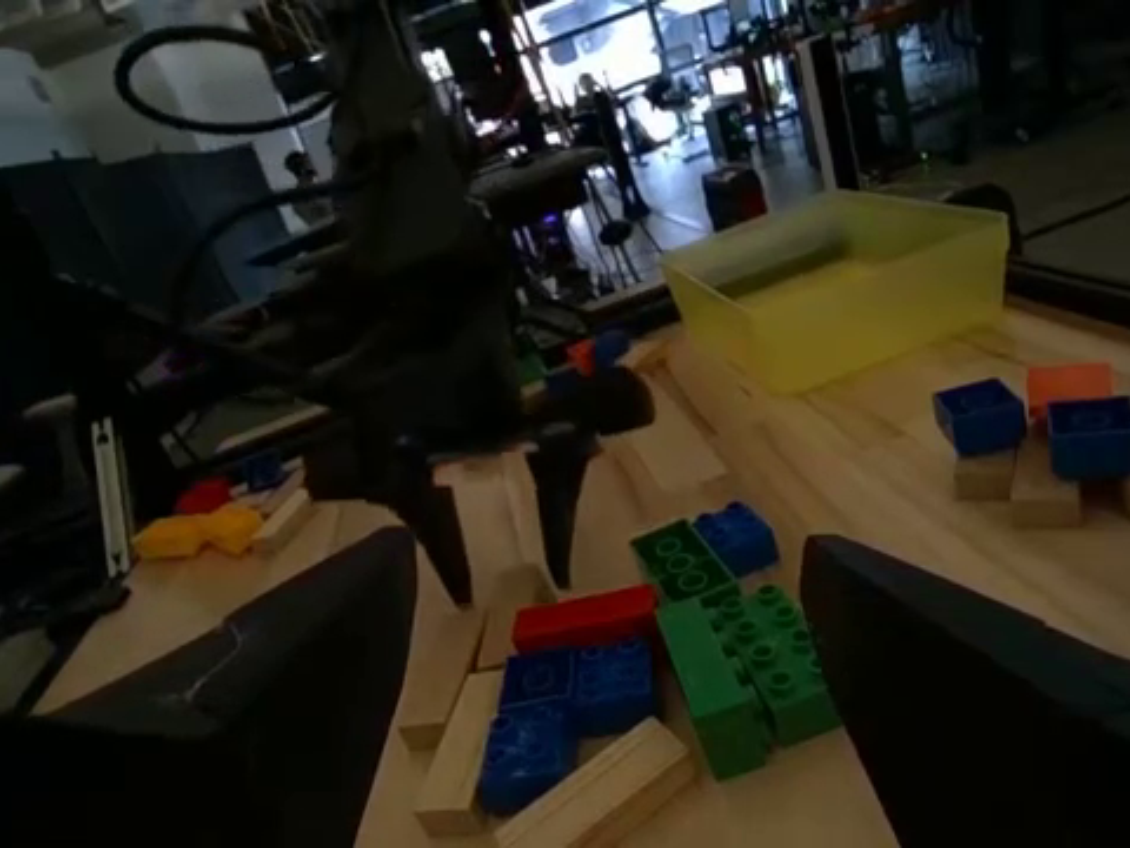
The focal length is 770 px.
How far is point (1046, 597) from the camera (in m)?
0.30
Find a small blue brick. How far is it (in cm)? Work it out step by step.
Position in the image: (980, 411)
Opposite edges: (974, 384), (988, 453)
Span in the image = √((988 - 974)² + (453 - 384)²) = 70 px
Physical span ≈ 3.6 cm
Depth = focal length · physical span / span in the image = 770 · 3.6 / 70 = 39.6 cm
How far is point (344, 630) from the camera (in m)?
0.08
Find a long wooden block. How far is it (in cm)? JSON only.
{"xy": [620, 787], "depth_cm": 26.9}
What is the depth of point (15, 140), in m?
4.26
